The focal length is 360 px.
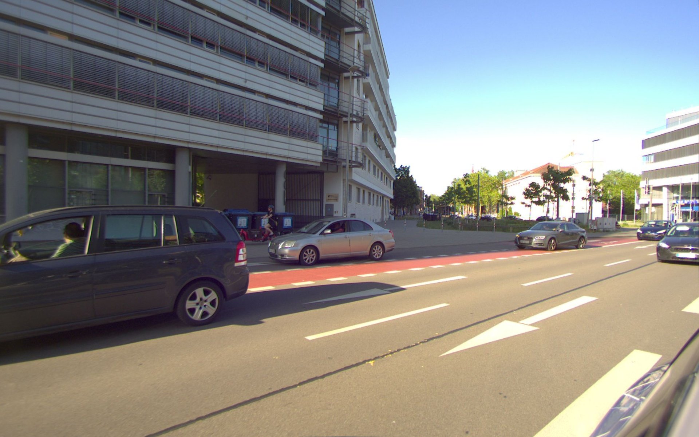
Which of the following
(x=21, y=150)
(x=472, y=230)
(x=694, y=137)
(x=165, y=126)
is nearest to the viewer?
(x=21, y=150)

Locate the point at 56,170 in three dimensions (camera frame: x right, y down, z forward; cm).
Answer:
(-1175, -170, 1475)

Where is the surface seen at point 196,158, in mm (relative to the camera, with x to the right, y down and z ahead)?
(-8857, -3236, 21642)

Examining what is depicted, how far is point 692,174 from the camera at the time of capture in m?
71.6

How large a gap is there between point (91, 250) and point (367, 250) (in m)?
8.91

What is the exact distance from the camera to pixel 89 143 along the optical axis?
1537 centimetres

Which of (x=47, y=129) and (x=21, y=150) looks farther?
(x=47, y=129)

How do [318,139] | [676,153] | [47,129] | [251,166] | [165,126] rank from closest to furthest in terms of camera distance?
[47,129] → [165,126] → [318,139] → [251,166] → [676,153]

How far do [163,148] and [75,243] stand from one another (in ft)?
48.4

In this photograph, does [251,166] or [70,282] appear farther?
[251,166]

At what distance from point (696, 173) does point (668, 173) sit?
841 cm

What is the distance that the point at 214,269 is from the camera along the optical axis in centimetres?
502

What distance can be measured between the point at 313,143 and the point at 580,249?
15630mm

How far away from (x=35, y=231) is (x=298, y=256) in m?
6.99

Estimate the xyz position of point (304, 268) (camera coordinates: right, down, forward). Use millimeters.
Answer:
(-1149, 1480, 10326)

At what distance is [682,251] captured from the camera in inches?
474

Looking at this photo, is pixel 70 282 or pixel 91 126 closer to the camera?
pixel 70 282

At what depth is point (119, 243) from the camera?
446cm

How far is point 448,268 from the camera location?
10.5m

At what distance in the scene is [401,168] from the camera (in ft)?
261

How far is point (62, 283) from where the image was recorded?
13.0 ft

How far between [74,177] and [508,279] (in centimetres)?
1691

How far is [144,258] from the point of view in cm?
454
